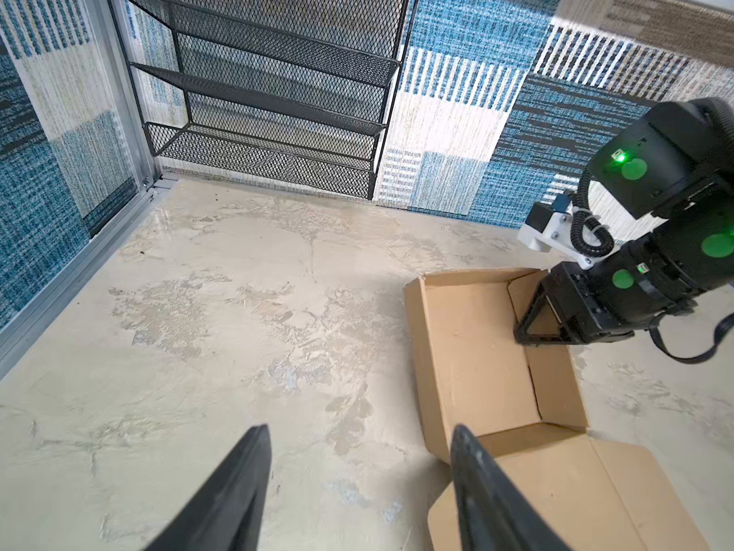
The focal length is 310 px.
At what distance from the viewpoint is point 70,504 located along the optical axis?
8.94 inches

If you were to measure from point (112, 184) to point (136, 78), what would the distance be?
0.166 meters

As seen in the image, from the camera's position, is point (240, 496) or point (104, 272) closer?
point (240, 496)

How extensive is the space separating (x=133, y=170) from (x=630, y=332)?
75.5 cm

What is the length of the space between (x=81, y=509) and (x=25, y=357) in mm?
161

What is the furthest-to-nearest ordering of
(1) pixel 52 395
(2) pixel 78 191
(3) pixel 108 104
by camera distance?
1. (3) pixel 108 104
2. (2) pixel 78 191
3. (1) pixel 52 395

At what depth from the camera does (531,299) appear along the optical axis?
367mm

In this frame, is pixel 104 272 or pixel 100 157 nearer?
pixel 104 272

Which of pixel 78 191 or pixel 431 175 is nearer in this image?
pixel 78 191

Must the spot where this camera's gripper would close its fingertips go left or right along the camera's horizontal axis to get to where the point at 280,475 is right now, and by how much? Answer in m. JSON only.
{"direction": "left", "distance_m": 0.071}

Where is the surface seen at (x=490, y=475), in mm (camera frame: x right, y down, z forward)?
(28, 43, 73)

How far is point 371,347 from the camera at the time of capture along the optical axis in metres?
0.375

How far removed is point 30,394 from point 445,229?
58.4 centimetres

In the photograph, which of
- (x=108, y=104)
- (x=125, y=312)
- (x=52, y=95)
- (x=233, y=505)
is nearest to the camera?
(x=233, y=505)

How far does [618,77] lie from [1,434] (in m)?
0.875

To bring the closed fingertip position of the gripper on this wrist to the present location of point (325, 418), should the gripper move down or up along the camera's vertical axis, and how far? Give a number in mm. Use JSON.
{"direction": "down", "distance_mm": 84}

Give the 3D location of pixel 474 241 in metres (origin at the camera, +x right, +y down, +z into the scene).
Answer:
(0.199, -0.060, 0.584)

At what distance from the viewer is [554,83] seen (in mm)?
517

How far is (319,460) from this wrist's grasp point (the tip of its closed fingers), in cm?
21.9

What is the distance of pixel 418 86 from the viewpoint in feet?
1.685

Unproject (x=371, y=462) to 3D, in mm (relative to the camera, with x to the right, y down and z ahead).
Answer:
(4, 161, 290)

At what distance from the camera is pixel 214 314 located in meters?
0.363

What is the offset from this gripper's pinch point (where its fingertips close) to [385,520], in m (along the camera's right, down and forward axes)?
(0.019, 0.141, 0.167)

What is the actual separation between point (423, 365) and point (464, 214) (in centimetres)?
43.7

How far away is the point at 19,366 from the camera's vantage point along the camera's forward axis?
0.923 ft

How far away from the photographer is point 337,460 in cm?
28.5

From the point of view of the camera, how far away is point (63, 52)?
373 mm
